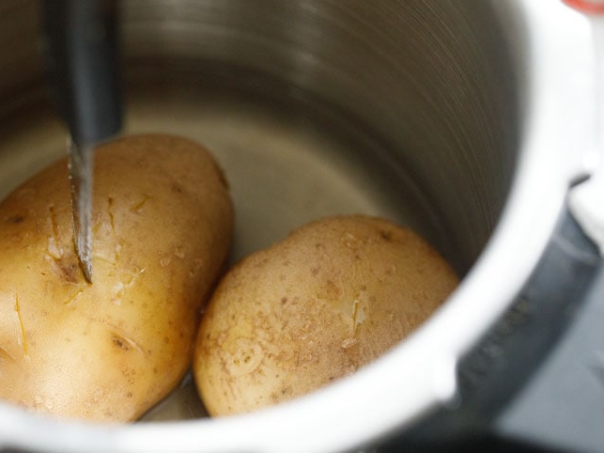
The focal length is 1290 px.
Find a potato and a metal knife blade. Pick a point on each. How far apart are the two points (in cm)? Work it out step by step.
Potato: at (70, 319), depth ≈ 39.1 cm
Metal knife blade: at (83, 202), depth ≈ 38.9 cm
Difference in the image plane ≈ 3.5 cm
Depth difference = 39.1 - 38.9 = 0.2 cm
Distance = sqrt(difference in the image plane^2 + depth difference^2) = sqrt(3.5^2 + 0.2^2) = 3.5 cm
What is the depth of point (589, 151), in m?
0.327
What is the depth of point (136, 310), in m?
0.398
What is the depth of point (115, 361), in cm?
39.1
